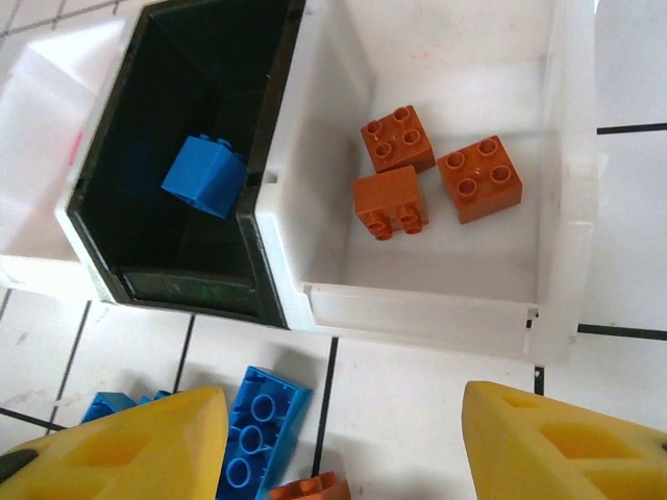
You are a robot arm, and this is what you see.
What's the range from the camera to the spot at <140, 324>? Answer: The spot at <140, 324> has a depth from the camera of 0.278 metres.
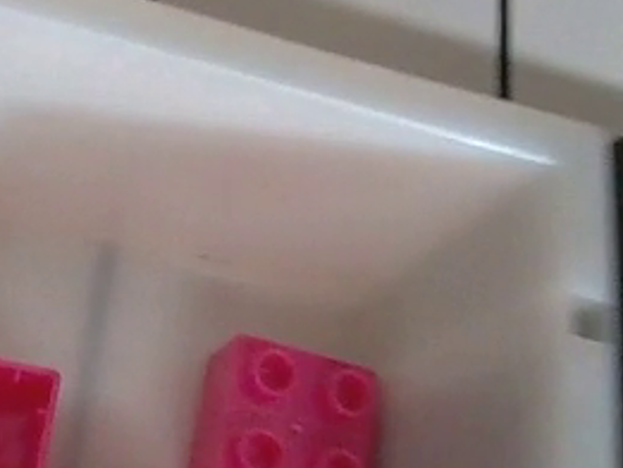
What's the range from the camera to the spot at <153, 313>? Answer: The spot at <153, 313> has a depth from the camera of 0.204 metres.
